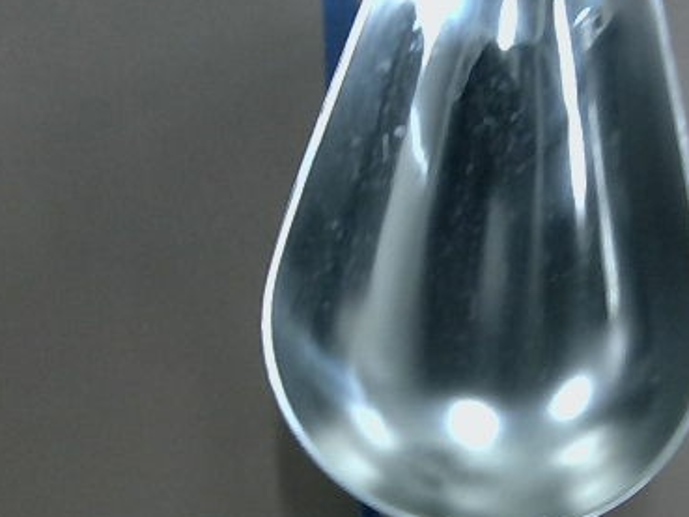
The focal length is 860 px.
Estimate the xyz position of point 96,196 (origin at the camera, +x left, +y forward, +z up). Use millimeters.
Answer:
(68, 247, 17)

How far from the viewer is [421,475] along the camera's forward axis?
0.661 feet

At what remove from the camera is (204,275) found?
24.1cm

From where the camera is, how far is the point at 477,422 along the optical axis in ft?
0.69

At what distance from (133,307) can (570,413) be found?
4.74 inches

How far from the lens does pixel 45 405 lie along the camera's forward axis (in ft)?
0.79

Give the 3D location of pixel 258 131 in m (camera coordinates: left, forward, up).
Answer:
(0.023, 0.244, 0.035)

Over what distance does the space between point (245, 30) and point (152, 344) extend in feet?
0.30

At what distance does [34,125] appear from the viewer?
0.827ft

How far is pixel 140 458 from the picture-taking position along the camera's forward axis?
0.778 ft

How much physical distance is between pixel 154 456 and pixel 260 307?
0.05m

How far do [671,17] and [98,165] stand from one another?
0.16 meters

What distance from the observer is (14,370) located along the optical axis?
0.802 feet

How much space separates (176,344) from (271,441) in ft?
0.12

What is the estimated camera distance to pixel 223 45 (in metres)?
0.25

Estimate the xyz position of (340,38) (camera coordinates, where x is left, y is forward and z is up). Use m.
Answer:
(0.001, 0.244, 0.061)

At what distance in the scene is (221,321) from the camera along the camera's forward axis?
0.783 ft

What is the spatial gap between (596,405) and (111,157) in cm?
14.7
